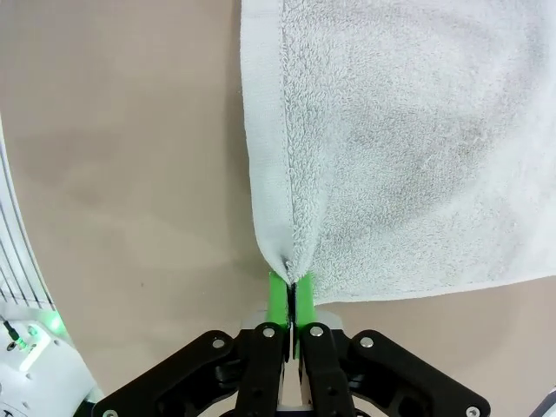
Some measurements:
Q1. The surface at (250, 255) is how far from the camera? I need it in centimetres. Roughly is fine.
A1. 17 centimetres.

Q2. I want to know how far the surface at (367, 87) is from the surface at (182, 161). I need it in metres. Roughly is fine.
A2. 0.09 metres.

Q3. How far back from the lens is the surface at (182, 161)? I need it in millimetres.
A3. 146 millimetres.

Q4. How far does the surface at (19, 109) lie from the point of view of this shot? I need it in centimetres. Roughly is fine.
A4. 13 centimetres.

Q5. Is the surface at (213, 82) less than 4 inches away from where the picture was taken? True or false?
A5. False.

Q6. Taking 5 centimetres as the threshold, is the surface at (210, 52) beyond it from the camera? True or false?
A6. True.

